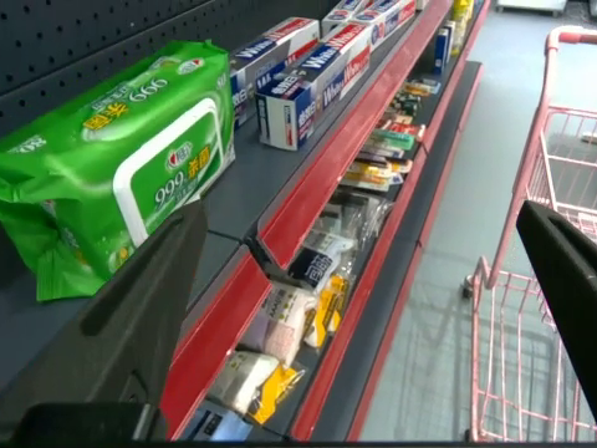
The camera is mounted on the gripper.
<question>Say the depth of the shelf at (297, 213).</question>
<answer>I'd estimate 36.9 cm.</answer>
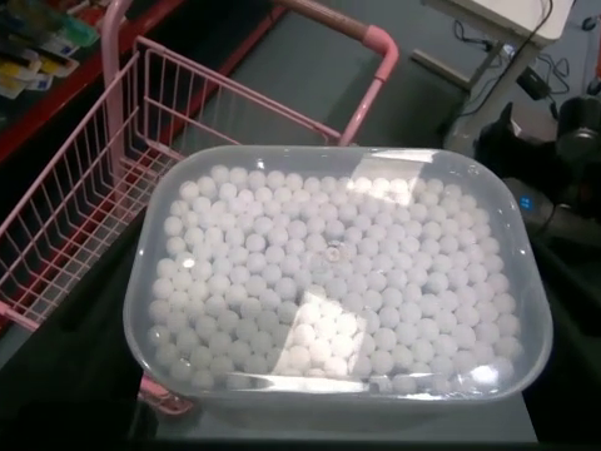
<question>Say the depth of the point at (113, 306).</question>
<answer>I'd estimate 8.1 cm.</answer>
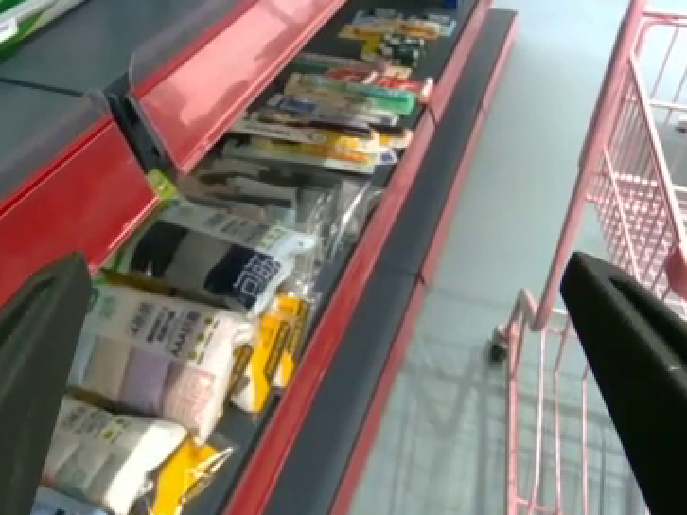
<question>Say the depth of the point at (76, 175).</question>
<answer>I'd estimate 21.5 cm.</answer>
